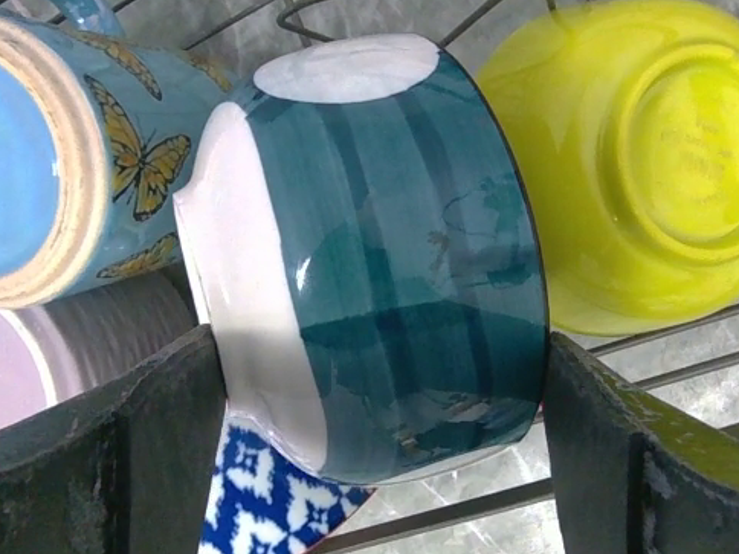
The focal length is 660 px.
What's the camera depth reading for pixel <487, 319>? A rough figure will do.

0.12 metres, roughly.

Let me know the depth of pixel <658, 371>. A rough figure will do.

I'd say 0.27 metres.

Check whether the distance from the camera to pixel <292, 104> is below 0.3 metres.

yes

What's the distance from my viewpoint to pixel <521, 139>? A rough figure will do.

Roughly 0.18 metres.

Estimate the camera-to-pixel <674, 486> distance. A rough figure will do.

It's 0.07 metres away.

